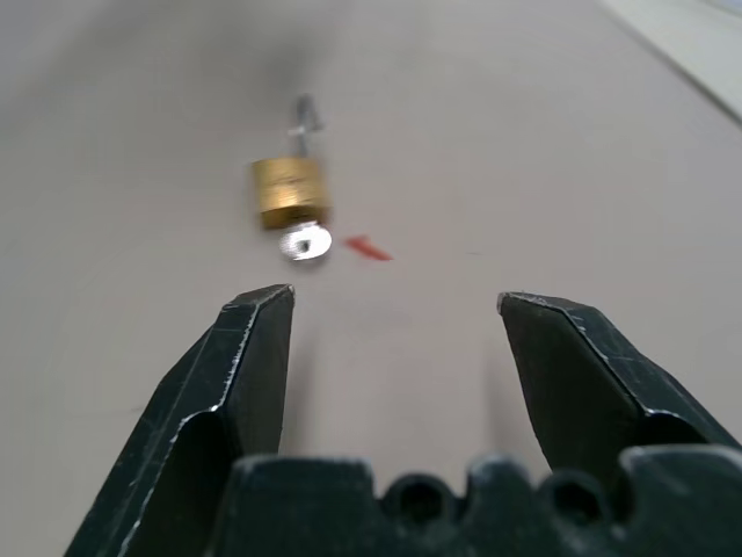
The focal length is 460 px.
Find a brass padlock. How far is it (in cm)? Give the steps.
Position in the image: (290, 182)
Edge pixels: (254, 183), (321, 175)
Size in the image = √((321 − 254)² + (183 − 175)²) = 67 px
Actual size ≈ 2.5 cm
Distance = focal length × actual size / size in the image = 460 × 2.5 / 67 = 17.2 cm
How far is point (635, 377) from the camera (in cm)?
6.4
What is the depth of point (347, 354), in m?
0.14
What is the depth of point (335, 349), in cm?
13.8
